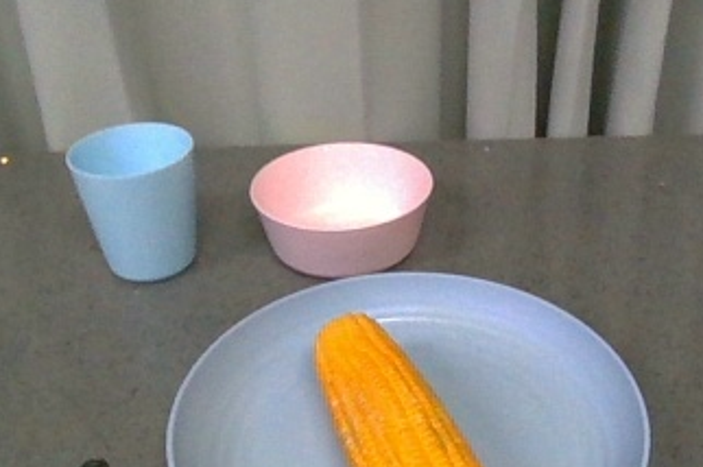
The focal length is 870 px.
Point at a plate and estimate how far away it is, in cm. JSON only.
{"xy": [540, 393], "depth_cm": 45.5}
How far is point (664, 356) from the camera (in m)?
0.491
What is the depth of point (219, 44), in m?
0.711
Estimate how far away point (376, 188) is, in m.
0.616
